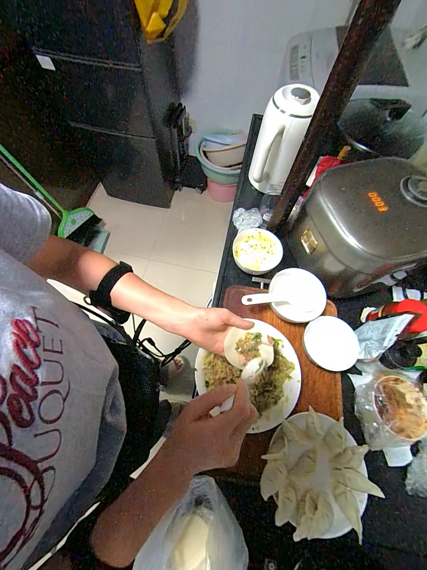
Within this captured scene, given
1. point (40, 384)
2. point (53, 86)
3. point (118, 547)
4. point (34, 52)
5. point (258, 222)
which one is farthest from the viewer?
point (53, 86)

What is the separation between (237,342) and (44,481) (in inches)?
11.05

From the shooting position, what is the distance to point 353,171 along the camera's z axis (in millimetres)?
520

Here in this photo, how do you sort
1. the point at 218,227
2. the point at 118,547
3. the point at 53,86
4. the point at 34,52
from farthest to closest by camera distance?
1. the point at 218,227
2. the point at 53,86
3. the point at 34,52
4. the point at 118,547

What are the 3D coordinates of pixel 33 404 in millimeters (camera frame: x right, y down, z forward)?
(-140, 93, 177)

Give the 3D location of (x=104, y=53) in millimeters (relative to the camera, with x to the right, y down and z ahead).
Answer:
(-471, -995, 981)

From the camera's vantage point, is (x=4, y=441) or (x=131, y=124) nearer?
(x=4, y=441)

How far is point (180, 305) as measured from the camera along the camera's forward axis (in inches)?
14.68

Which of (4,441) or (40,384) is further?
(40,384)

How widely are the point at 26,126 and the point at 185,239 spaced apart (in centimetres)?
132.7

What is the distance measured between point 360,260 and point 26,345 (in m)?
0.539

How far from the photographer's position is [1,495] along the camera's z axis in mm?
148

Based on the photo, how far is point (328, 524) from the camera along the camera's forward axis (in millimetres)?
375

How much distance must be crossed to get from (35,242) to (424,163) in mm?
916

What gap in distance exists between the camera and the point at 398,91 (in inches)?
31.62

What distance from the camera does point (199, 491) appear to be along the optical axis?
40.7 cm

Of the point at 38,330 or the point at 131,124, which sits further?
the point at 131,124

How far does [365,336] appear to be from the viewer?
0.513m

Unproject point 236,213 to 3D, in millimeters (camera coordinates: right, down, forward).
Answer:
(69, -216, 691)

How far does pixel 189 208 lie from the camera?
6.712 ft

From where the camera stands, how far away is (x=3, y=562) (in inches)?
5.77

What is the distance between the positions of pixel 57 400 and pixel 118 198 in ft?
6.320

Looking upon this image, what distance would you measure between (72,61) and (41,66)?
0.171m
